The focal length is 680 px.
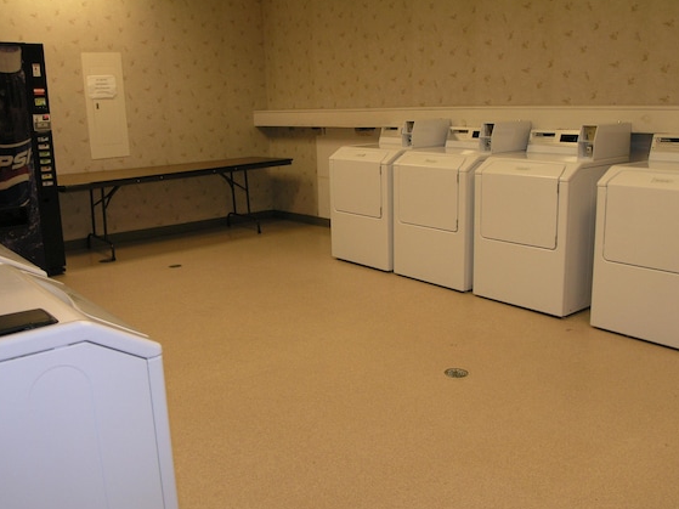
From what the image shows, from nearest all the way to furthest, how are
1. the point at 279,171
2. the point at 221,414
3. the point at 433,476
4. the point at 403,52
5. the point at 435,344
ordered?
the point at 433,476
the point at 221,414
the point at 435,344
the point at 403,52
the point at 279,171

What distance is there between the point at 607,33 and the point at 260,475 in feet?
12.5

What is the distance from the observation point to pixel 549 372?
3454 mm

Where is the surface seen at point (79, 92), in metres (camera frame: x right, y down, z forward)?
(-2.44, -1.51, 6.42)

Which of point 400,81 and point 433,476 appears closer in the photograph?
point 433,476

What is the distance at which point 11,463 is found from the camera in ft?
4.59

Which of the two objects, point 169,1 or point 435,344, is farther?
point 169,1

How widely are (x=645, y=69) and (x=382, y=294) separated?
7.58 feet

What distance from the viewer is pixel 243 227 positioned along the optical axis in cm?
755

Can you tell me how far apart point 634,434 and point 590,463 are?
1.09 feet

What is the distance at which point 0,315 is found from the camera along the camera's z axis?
5.04 ft

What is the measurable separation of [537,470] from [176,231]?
5471mm

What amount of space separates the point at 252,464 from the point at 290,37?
5.61m

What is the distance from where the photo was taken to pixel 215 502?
2.45 metres

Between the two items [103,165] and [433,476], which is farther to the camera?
[103,165]

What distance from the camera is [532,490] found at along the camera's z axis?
2.46m

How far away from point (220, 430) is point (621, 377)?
6.43 ft

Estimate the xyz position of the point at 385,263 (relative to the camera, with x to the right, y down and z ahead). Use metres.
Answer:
(0.37, 0.07, 5.43)

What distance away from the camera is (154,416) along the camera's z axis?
1.56m

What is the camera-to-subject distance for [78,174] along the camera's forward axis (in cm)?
636

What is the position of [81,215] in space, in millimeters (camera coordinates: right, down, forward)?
(-2496, -377, 6627)

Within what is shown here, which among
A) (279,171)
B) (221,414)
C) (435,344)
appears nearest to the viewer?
(221,414)

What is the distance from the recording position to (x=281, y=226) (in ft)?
24.9
